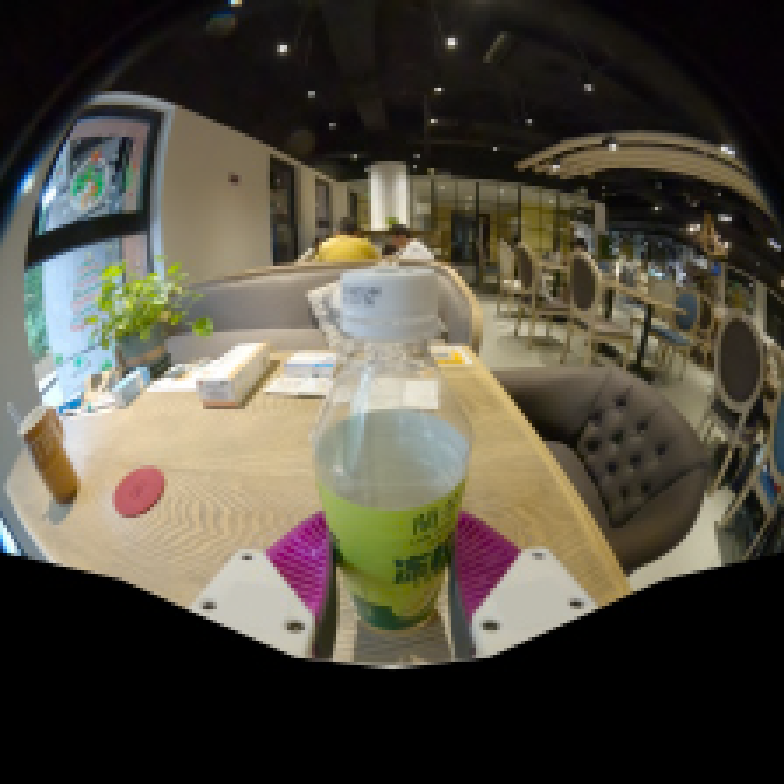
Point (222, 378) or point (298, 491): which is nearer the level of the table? point (298, 491)
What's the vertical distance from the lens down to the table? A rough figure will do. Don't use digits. twenty-three centimetres
